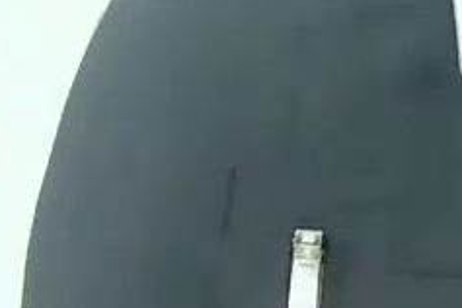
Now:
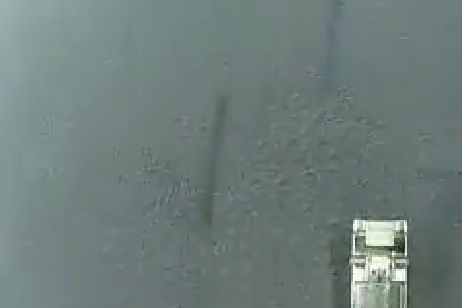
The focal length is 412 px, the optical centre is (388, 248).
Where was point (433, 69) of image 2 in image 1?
[343, 147]
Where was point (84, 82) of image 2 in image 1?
[153, 156]
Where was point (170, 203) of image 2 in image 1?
[206, 225]
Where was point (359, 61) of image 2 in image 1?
[304, 146]
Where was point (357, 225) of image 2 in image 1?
[296, 233]
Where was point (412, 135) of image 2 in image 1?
[329, 186]
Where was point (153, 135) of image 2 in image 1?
[196, 189]
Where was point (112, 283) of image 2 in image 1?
[171, 268]
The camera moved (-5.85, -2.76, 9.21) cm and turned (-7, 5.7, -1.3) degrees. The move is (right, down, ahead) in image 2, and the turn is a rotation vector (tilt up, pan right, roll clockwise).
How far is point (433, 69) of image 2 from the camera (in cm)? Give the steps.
In image 1: (343, 147)
Lens distortion: too large to triangulate
Depth by eye ~ 11.8 cm
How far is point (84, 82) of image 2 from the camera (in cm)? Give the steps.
In image 1: (153, 156)
Lens distortion: too large to triangulate
Depth by eye ~ 11.4 cm
